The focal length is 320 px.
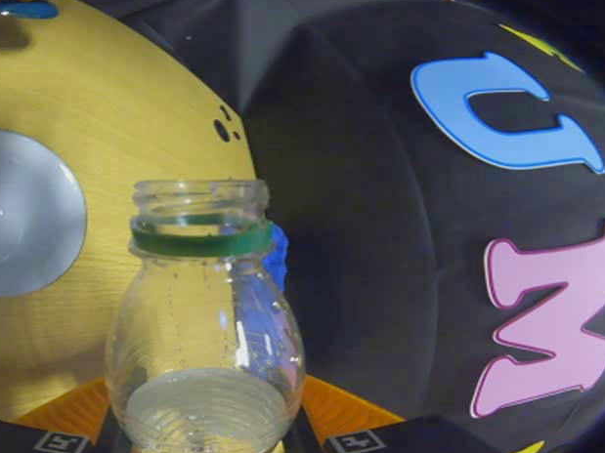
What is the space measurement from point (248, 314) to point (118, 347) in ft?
0.14

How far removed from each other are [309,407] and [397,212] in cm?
46.8

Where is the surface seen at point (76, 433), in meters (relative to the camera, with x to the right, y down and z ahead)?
(-0.062, 0.072, 0.054)

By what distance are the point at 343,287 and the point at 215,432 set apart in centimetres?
49.5

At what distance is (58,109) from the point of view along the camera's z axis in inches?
5.94

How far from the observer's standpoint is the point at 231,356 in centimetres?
7.6

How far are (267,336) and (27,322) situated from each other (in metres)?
0.13

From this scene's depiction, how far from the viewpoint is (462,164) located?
0.48 m

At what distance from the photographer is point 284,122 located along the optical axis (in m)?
0.61

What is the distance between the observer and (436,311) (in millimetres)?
479

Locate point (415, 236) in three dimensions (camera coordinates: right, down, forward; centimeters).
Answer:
(19.6, 1.4, 50.8)

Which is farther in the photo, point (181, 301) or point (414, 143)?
point (414, 143)

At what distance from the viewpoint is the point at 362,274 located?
1.784 ft

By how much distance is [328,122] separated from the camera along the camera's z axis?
0.57m

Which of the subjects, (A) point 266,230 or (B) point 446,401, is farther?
(B) point 446,401

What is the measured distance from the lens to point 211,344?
0.07 metres

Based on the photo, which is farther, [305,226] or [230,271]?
[305,226]

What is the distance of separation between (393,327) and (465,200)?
0.894 feet

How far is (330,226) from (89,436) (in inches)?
21.15

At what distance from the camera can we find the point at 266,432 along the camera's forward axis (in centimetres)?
7.9

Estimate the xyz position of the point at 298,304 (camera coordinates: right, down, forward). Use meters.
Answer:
(-0.003, 0.171, 0.596)
